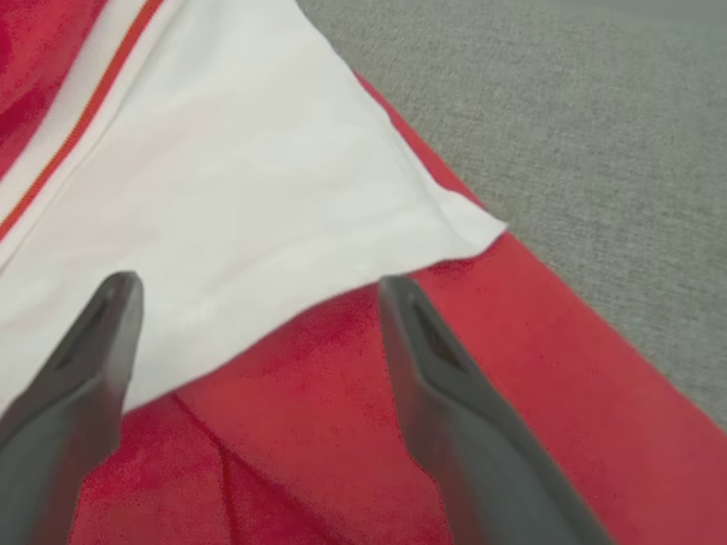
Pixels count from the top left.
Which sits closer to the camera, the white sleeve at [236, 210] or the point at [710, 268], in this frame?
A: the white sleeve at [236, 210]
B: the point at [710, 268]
A
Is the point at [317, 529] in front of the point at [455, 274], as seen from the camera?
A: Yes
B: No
A
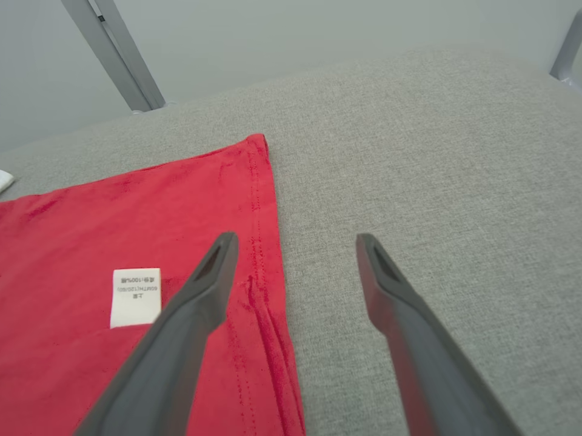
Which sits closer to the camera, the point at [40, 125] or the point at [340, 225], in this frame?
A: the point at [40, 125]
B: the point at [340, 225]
B
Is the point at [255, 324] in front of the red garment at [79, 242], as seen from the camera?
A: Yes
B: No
A
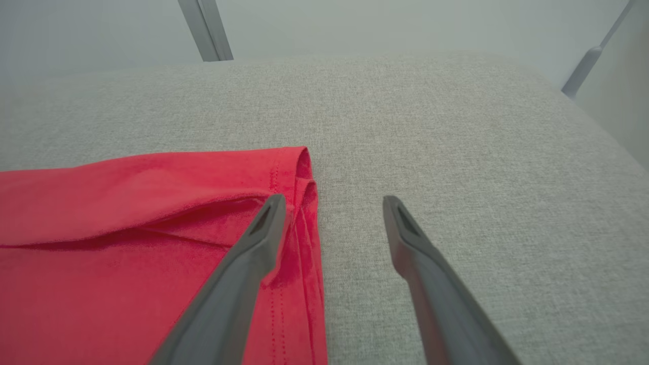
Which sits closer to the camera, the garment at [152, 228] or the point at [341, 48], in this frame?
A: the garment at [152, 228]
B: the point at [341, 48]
A
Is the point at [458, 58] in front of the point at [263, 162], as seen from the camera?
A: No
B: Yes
A
